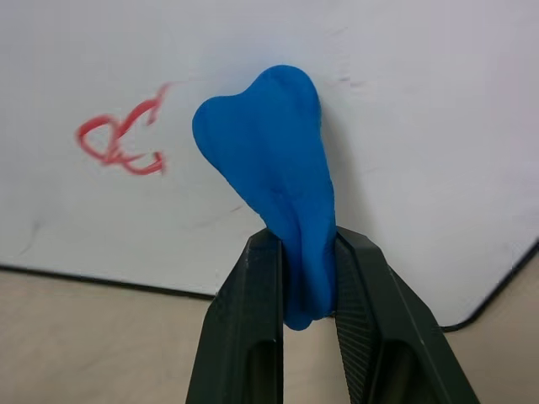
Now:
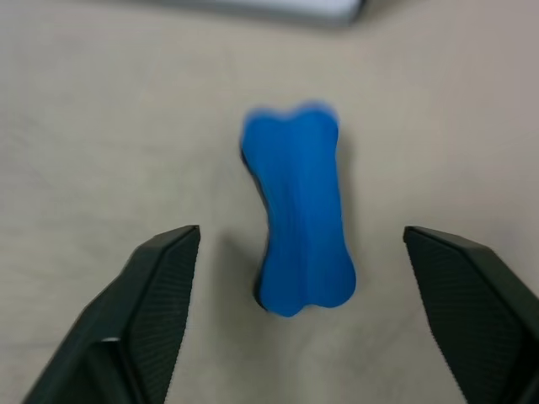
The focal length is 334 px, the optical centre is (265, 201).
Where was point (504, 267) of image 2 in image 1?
on the gripper
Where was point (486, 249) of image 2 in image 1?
on the gripper
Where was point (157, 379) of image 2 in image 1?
on the gripper
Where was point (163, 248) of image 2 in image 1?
on the gripper
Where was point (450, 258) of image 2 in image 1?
on the gripper
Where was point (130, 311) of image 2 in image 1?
on the gripper
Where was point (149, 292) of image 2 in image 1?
on the gripper
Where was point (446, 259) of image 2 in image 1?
on the gripper
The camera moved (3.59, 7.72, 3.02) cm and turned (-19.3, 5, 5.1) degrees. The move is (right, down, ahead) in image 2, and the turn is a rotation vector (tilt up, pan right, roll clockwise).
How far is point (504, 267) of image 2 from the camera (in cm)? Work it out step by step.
In image 1: it moves with the camera, so can't triangulate
Depth by eye ≈ 6.9 cm
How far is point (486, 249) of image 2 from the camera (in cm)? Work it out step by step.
In image 1: it moves with the camera, so can't triangulate
Depth by eye ≈ 7.3 cm
